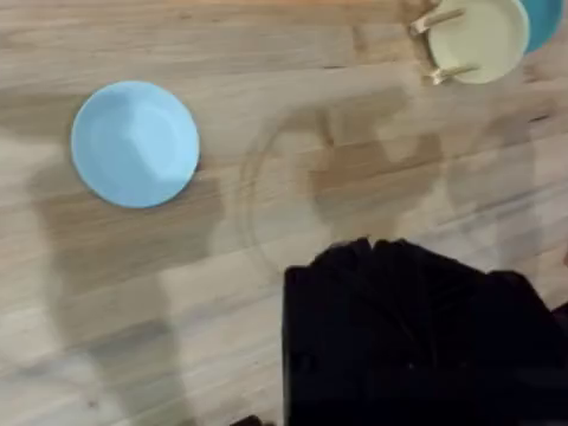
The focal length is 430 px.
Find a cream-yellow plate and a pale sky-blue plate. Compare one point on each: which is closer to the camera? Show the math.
Cream-yellow plate: pixel (477, 38), depth ~ 50.5 cm
Pale sky-blue plate: pixel (135, 143), depth ~ 40.2 cm
Compare the depths: 40.2 < 50.5
Closer: pale sky-blue plate
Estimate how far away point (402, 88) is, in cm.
55.1
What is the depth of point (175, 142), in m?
0.42
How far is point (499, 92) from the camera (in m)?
0.64
